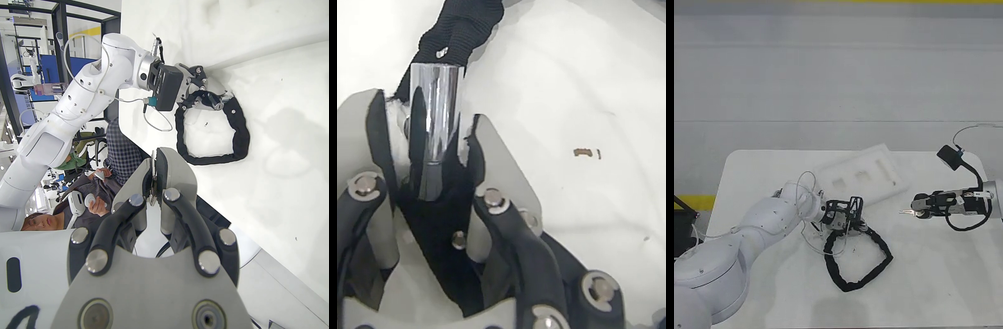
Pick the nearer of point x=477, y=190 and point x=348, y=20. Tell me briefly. Should be point x=477, y=190.
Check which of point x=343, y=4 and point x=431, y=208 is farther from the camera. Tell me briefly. point x=343, y=4
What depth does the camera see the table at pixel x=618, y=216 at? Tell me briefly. Its depth is about 15.0 cm.
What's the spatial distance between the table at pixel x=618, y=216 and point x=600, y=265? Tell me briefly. Estimated: 2.3 cm.
